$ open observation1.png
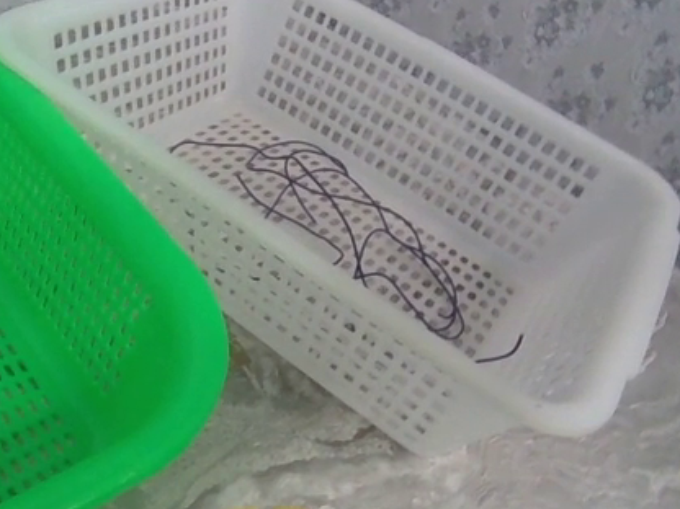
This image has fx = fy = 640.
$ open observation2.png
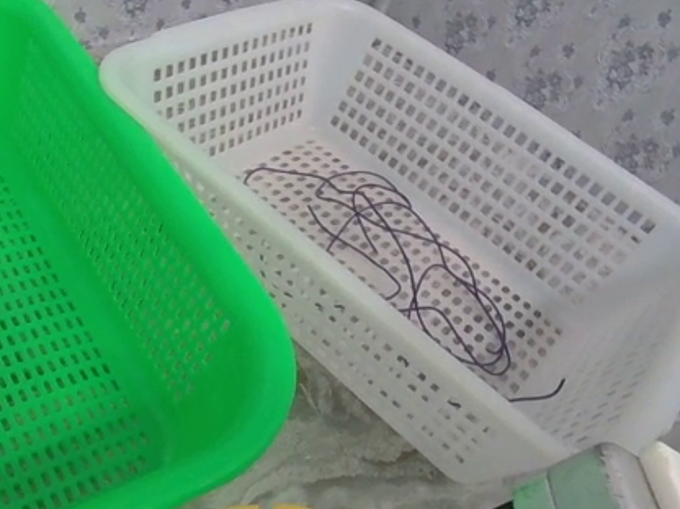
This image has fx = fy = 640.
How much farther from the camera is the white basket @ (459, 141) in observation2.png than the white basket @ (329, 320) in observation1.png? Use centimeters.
20 cm.

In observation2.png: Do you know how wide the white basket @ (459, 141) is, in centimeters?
35 cm.

